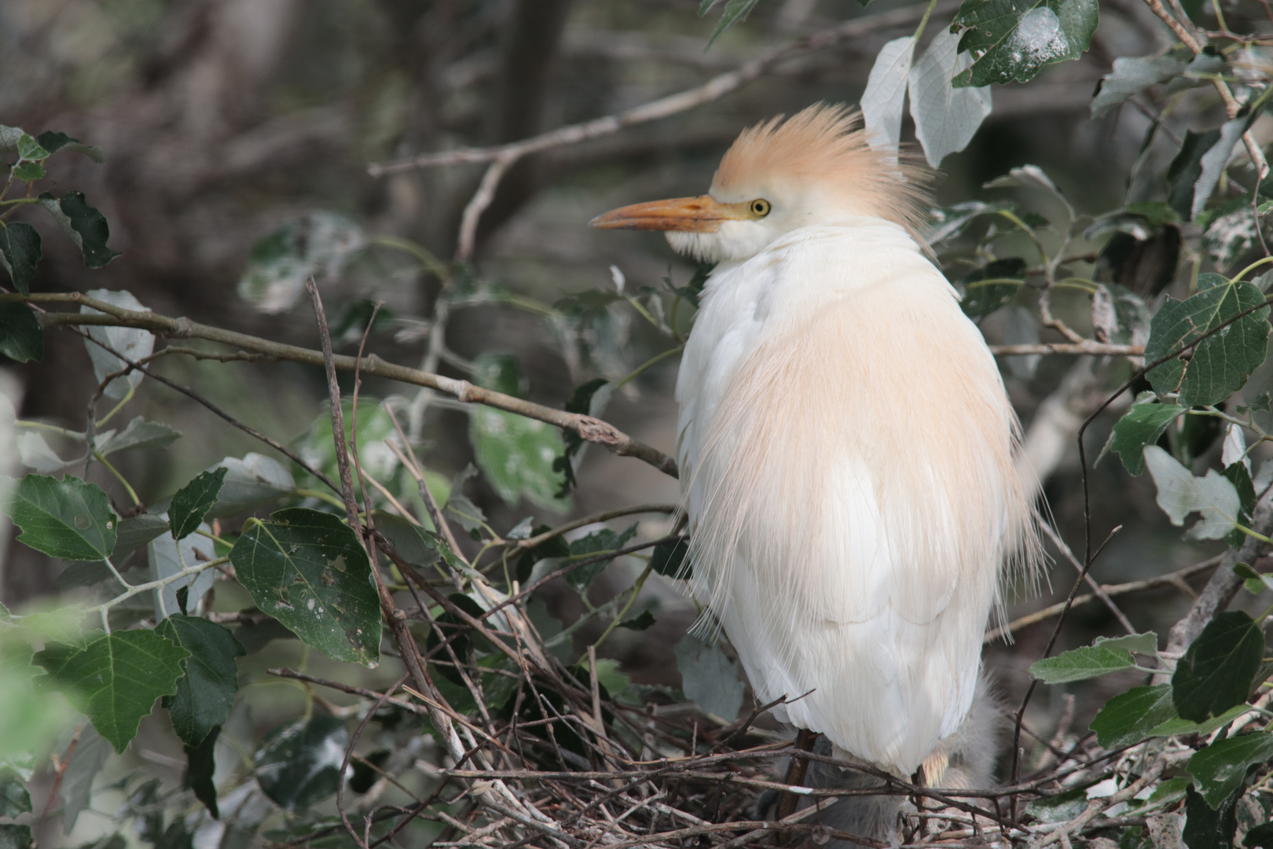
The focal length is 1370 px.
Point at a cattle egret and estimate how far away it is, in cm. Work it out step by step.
Location: (841, 442)
Opposite edges: (779, 121), (901, 773)
Apparent size = √((901 − 779)² + (773 − 121)²) = 663 px
Actual size ≈ 36.4 cm
Depth = focal length × actual size / apparent size = 1370 × 36.4 / 663 = 75.2 cm
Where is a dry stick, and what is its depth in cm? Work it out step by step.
Location: (346, 363)
Opposite edges: (0, 297), (673, 460)
Apparent size = √((673 − 0)² + (460 − 297)²) = 692 px
Actual size ≈ 37.4 cm
Depth = focal length × actual size / apparent size = 1370 × 37.4 / 692 = 74.0 cm
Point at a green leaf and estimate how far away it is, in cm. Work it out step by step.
Location: (313, 582)
Opposite edges: (258, 522), (379, 656)
Apparent size = √((379 − 258)² + (656 − 522)²) = 181 px
Actual size ≈ 8.7 cm
Depth = focal length × actual size / apparent size = 1370 × 8.7 / 181 = 65.9 cm
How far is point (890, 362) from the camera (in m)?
0.75
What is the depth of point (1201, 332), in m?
0.65
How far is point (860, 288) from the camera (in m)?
0.78
